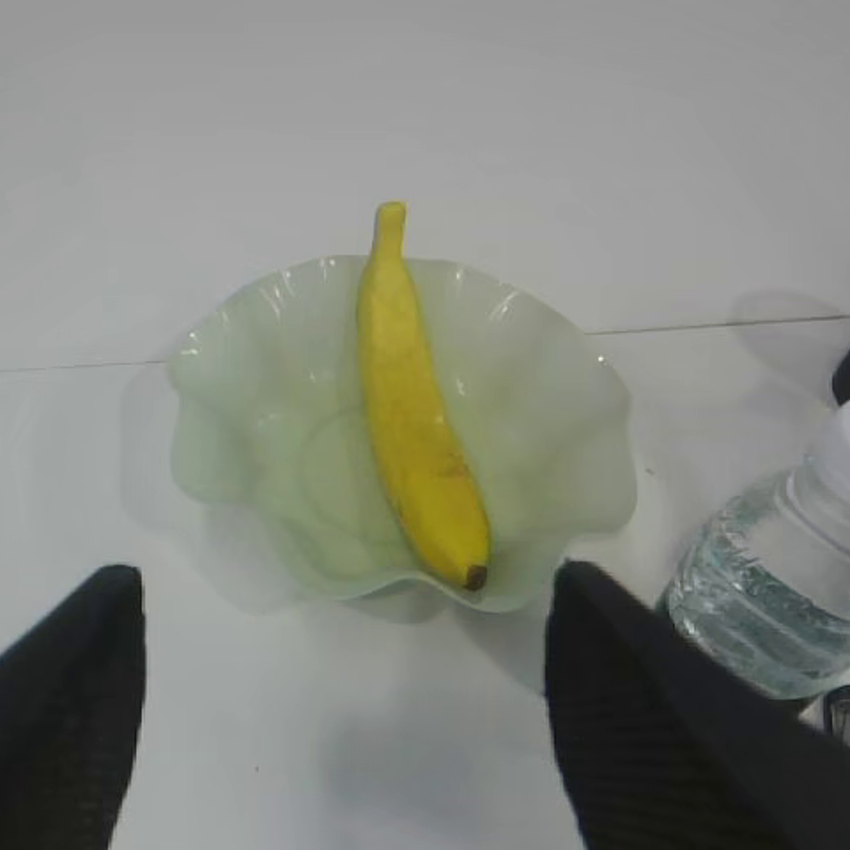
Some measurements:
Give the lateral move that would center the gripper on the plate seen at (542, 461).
Just about 10.1 cm to the right.
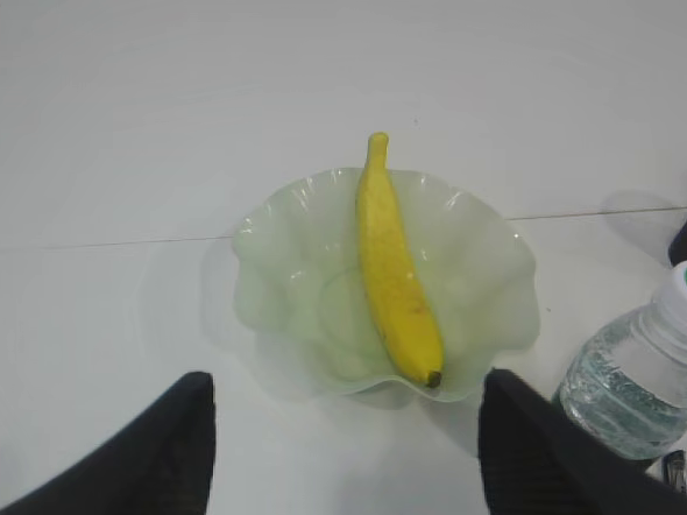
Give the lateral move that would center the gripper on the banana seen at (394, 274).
Just about 3.8 cm to the right.
